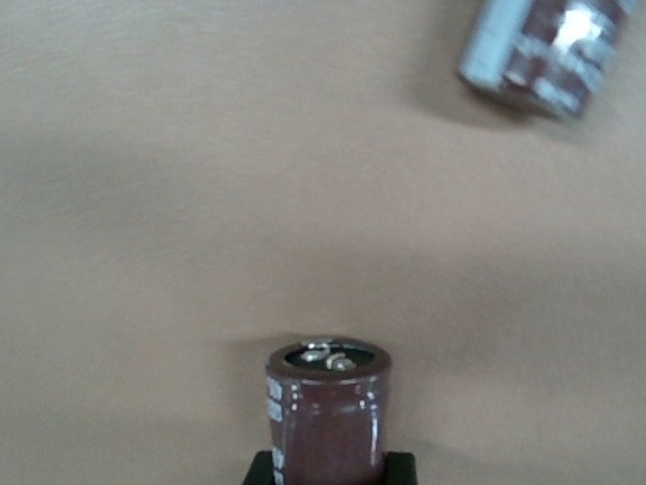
Q1. Range to the spot at (337,332)? Reply in plain English.
A1. 160 mm from the camera.

Q2. What's the camera-distance offset of the spot at (143,280) beyond the spot at (291,434)? Reply in plain English.
A2. 29 mm behind.

Q3. How much greater is the camera distance to the spot at (174,318) than to the dark maroon electrolytic capacitor @ (326,438)? Reply in plain English.
A3. Close to 33 mm.

Q4. Please determine how far apart the spot at (343,454) and the spot at (174,318) are. Reply in plain English.
A4. Looks like 60 mm.

Q5. i need the depth for the spot at (326,421)
Reply in plain English.
A5. The depth is 127 mm.

Q6. How far apart, point to point, are the spot at (143,280) and the dark maroon electrolytic capacitor @ (326,438)? Reply in plain English.
A6. Looks like 65 mm.

Q7. Could you estimate how far the spot at (373,94) is from the camera? Reply in plain English.
A7. 149 mm or so.

Q8. Compute the depth of the spot at (343,454) in camera coordinates. Reply in plain English.
A8. Somewhere near 128 mm.

